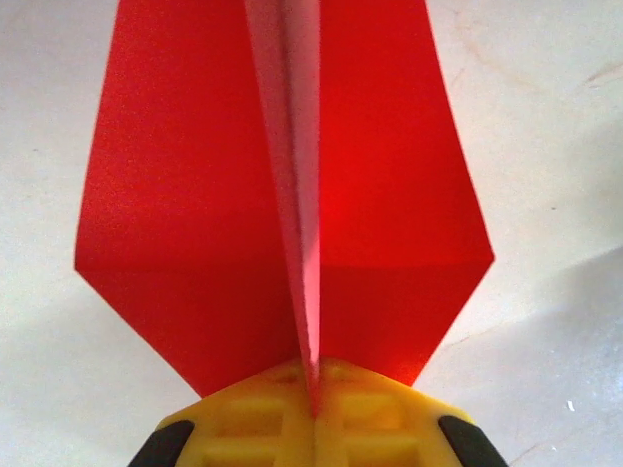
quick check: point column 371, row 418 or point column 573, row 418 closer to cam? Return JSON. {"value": "point column 371, row 418"}
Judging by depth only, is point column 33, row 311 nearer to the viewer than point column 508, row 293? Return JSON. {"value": true}
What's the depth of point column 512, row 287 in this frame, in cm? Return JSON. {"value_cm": 12.8}
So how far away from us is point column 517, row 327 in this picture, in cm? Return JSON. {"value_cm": 13.3}
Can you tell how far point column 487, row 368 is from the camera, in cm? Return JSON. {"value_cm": 13.7}
